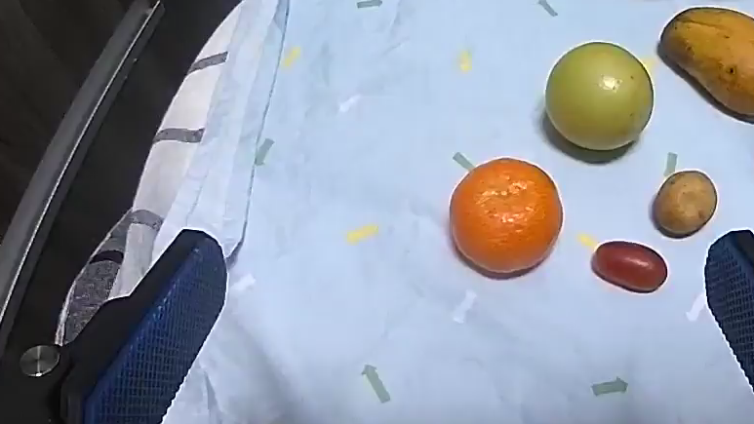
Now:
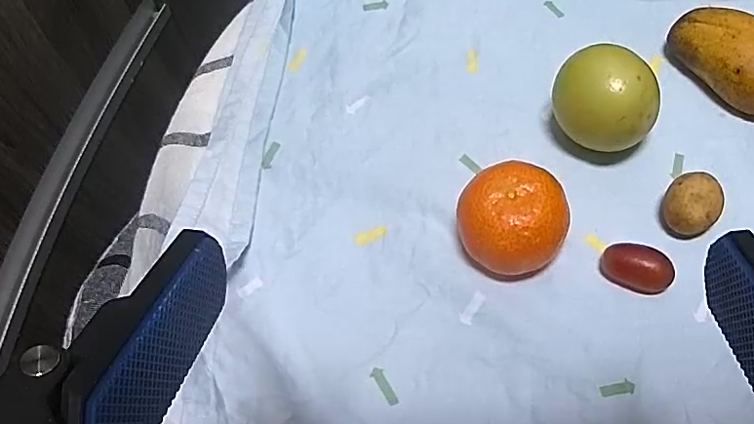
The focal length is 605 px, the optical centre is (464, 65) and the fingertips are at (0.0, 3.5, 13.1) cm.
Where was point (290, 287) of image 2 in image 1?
[282, 285]
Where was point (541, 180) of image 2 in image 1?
[534, 178]
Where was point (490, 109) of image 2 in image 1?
[482, 108]
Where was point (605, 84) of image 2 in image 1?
[598, 82]
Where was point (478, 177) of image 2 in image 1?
[471, 175]
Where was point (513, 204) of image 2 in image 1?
[506, 202]
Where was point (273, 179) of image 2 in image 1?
[266, 177]
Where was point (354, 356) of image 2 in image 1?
[346, 354]
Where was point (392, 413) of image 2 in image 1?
[384, 412]
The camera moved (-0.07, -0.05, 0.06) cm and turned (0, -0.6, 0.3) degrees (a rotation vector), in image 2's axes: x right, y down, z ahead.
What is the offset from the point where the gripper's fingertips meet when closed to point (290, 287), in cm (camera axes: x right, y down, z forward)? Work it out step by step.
Match in image 1: (282, 285)
Lens distortion: too large to triangulate
Estimated depth ~ 23.7 cm
Right of the camera ~ -7.4 cm
Down from the camera ~ 9.4 cm
From the fingertips = (right, down, depth) - fingertips = (-7.4, 9.4, 23.7) - (0.0, 3.5, 13.1) = (-7.4, 5.9, 10.6) cm
Would the fingertips close on that exact spot? no
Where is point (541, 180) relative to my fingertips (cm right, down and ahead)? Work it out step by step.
Match in image 1: (534, 178)
Lens distortion: small
Corrected for the turn = (534, 178) rotated by (0, 0.6, -0.3) degrees = (541, 178)
Parallax in y = 178 - 180 = -2 px, too small to triangulate
Estimated depth ~ 23.1 cm
Right of the camera = (x - centre x) * depth / focal length = (541 - 464) * 23.1 / 605 = 2.9 cm
Down from the camera = (y - centre y) * depth / focal length = (180 - 65) * 23.1 / 605 = 4.4 cm
From the fingertips = (right, down, depth) - fingertips = (2.9, 4.4, 23.1) - (0.0, 3.5, 13.1) = (2.9, 0.9, 10.0) cm
Would the fingertips close on that exact spot? no
